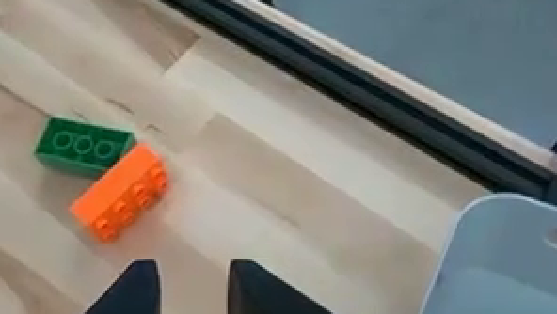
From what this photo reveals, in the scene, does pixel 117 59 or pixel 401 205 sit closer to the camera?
pixel 401 205

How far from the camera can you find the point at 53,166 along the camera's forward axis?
409 mm

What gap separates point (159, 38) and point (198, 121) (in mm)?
84

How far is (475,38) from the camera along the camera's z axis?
150.5 cm

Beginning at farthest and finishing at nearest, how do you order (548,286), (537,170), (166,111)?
1. (166,111)
2. (537,170)
3. (548,286)

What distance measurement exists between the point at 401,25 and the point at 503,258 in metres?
1.239

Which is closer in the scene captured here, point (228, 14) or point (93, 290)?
point (93, 290)

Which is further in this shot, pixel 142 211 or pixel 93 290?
pixel 142 211

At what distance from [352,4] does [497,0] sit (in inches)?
12.53

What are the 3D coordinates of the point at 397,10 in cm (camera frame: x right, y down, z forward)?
(26.9, -34.5, 155.5)

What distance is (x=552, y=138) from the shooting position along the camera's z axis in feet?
4.513

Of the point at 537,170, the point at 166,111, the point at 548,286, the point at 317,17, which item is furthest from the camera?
the point at 317,17

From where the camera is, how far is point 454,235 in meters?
0.311

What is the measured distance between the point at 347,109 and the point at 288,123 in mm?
40

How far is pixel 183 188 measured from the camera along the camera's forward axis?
40.8 centimetres

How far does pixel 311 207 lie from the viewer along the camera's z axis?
1.312ft

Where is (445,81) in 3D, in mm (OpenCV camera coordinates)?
(350, -162, 1452)

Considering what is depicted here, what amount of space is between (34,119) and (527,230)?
1.074 feet

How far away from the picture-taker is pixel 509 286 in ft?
1.214

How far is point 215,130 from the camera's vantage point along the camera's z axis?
1.407 ft

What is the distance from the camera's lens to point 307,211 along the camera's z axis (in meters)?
0.398

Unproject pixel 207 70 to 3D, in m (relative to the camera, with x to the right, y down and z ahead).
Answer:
(-0.053, -0.064, 0.454)

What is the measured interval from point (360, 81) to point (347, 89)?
1.1cm
